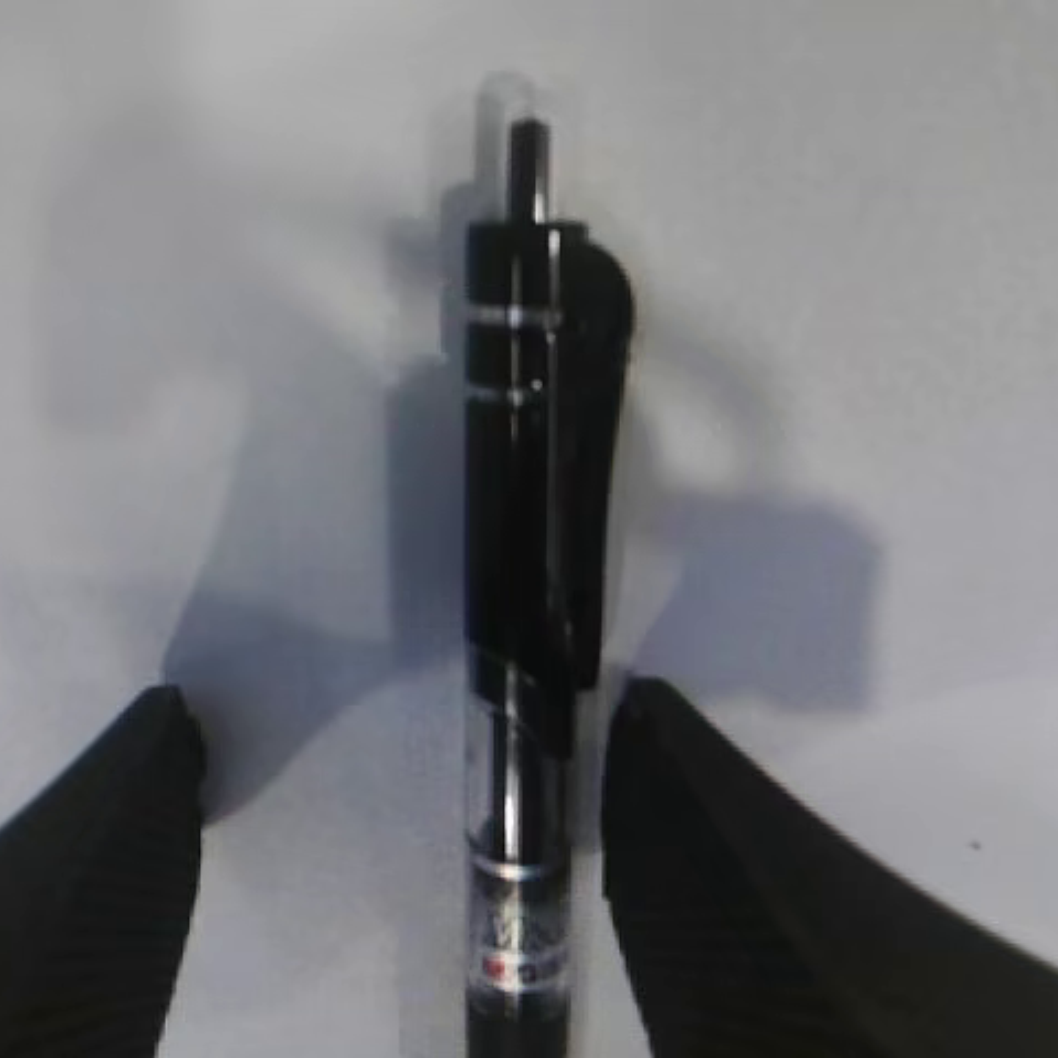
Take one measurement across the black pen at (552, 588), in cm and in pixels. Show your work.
Physical size ≈ 1.4 cm
Edges: (466, 587), (603, 590)
Apparent size = √((603 − 466)² + (590 − 587)²) = 137 px
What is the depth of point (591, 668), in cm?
11.2
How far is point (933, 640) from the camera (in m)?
0.117
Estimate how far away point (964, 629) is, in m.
0.117
